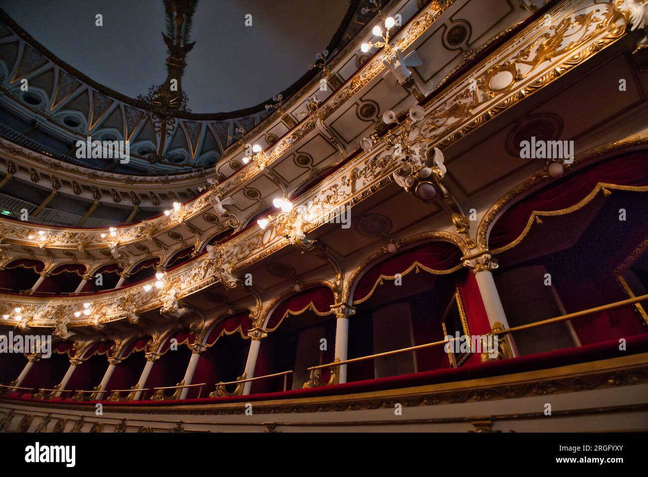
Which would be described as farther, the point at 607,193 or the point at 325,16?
the point at 325,16

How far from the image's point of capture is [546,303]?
14.8 feet

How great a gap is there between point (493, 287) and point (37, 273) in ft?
59.6

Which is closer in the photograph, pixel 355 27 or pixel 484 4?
pixel 484 4

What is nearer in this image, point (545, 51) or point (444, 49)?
point (545, 51)

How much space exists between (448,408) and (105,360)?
12098 mm

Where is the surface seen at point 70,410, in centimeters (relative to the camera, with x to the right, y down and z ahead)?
(-636, 431, 725)

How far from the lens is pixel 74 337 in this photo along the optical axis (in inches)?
414

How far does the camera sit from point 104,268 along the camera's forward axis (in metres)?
13.4

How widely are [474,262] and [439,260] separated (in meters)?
0.61

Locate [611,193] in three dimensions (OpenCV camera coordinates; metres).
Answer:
(3.74, -0.58, 3.75)

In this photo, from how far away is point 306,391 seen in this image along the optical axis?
3.66 m

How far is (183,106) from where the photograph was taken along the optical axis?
18.3 metres

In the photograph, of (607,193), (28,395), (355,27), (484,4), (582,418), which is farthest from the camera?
(355,27)

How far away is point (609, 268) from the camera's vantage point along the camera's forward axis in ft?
13.6

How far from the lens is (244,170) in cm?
969

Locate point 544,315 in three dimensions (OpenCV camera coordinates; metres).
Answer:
(3.40, 1.18, 4.47)

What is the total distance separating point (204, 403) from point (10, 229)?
14377 mm

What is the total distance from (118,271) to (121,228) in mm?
1943

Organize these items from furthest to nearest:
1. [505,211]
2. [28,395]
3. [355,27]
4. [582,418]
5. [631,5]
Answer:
[355,27], [28,395], [505,211], [631,5], [582,418]

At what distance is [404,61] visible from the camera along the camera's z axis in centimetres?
642

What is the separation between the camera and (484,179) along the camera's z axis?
4129mm

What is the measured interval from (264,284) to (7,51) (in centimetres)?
2263
